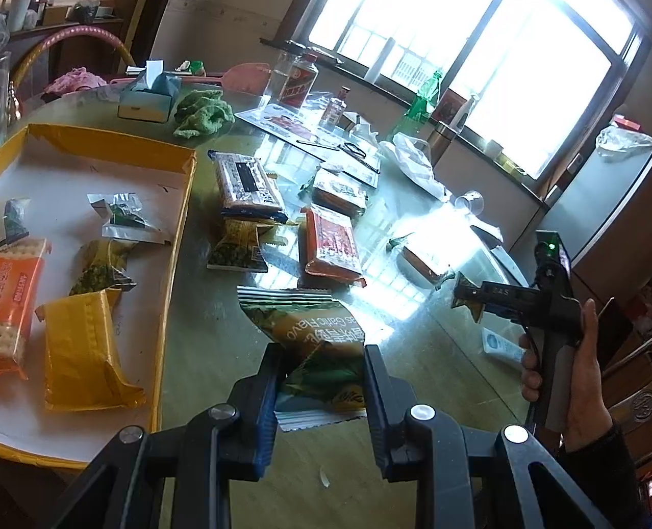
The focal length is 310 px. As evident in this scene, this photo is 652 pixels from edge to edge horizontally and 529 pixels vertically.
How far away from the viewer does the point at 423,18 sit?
1284 mm

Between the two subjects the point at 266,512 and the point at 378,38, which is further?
the point at 378,38

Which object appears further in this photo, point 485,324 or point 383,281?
point 485,324

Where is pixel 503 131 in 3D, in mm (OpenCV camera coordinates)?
(1030, -777, 1500)

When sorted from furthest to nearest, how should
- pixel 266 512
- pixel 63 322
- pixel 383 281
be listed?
pixel 383 281 > pixel 266 512 > pixel 63 322

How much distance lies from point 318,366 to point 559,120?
2.075 meters

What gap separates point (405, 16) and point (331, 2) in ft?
1.358

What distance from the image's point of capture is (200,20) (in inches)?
52.21

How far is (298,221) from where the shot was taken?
38.6cm

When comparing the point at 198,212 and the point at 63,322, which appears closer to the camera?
the point at 63,322

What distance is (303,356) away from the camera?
0.353 feet

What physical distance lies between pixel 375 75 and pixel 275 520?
5.713 feet

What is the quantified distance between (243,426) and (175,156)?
316 millimetres

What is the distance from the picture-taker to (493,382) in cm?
36.8

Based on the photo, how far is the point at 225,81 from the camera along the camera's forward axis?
68.1 centimetres

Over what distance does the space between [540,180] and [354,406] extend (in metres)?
2.008

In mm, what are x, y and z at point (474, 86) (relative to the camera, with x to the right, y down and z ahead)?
(830, -998, 1412)

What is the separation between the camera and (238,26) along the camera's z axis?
134.6 cm

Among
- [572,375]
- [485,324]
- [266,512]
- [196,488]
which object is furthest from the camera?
[485,324]

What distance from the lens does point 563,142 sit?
1.372 meters

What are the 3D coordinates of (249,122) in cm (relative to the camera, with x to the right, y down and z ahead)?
(-14.7, -27.6, 55.6)

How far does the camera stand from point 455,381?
339mm

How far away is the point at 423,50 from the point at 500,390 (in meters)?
1.758
